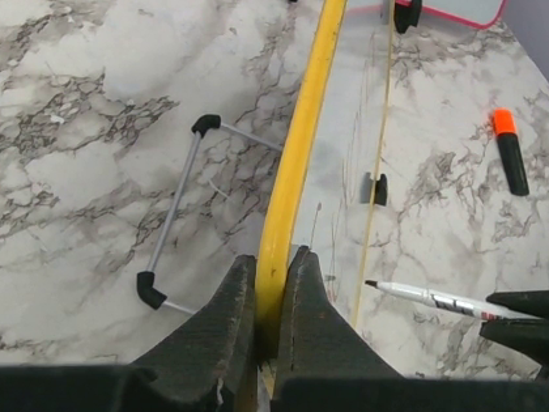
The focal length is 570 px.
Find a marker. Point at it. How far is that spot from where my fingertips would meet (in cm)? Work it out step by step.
Where the fingertips would meet: pixel (273, 267), depth: about 14.9 cm
Marker: pixel (502, 117), depth: about 66.2 cm
Ahead = object depth - fingertip depth = 66.2 - 14.9 = 51.3 cm
Right of the fingertips: about 24.3 cm
Down from the fingertips: about -11.1 cm
Total distance = sqrt(ahead^2 + right^2 + down^2) = sqrt(51.3^2 + 24.3^2 + (-11.1)^2) = 57.8 cm
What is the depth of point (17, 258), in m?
0.322
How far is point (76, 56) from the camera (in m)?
0.397
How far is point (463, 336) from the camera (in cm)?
49.4
